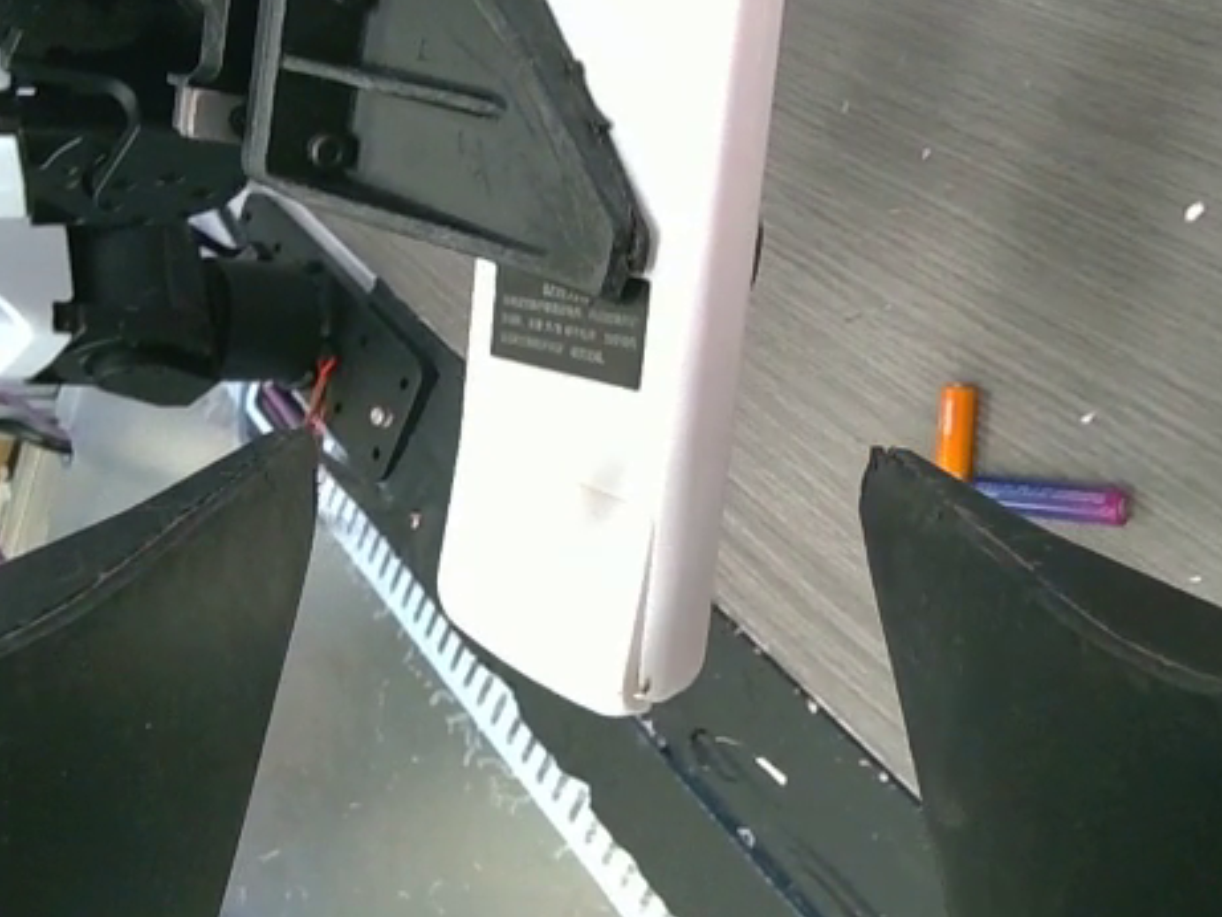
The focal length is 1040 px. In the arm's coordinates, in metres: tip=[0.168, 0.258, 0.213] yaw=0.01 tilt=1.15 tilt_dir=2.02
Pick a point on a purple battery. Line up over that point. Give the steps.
Purple battery: pixel (1040, 494)
Going straight down, the gripper lands at: (631, 458)
Offset right in the image ≈ -0.008 m, after correcting for the viewing angle (in raw pixels, the point is right of the landing spot)
Offset up in the image ≈ -0.012 m
Image right, in the arm's axes = (cos(yaw), sin(yaw)) = (cos(0.01), sin(0.01)) = (1.000, 0.010)
Image up, in the arm's axes = (-sin(yaw), cos(yaw)) = (-0.010, 1.000)
Move = offset right × image right + offset up × image up = -0.008 × (1.000, 0.010) + (-0.012) × (-0.010, 1.000) = (-0.008, -0.012) m
Goal = tip + move = (0.168, 0.258) + (-0.008, -0.012) = (0.160, 0.246) m
Length of the move = √((-0.008)² + (-0.012)²) = 0.014 m
Lined up to begin with (within 0.02 m)? 0.014 < 0.02, so yes
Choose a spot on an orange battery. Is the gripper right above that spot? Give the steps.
Orange battery: pixel (958, 412)
Going straight down, the gripper lands at: (631, 458)
Offset right in the image ≈ -0.030 m, after correcting for the viewing angle (in raw pixels, the point is right of the landing spot)
Offset up in the image ≈ 0.011 m
Image right, in the arm's axes = (cos(yaw), sin(yaw)) = (cos(0.01), sin(0.01)) = (1.000, 0.010)
Image up, in the arm's axes = (-sin(yaw), cos(yaw)) = (-0.010, 1.000)
Move = offset right × image right + offset up × image up = -0.030 × (1.000, 0.010) + 0.011 × (-0.010, 1.000) = (-0.030, 0.011) m
Goal = tip + move = (0.168, 0.258) + (-0.030, 0.011) = (0.138, 0.269) m
Length of the move = √((-0.030)² + 0.011²) = 0.032 m
Lined up (within 0.02 m)? 0.032 ≥ 0.02, so no
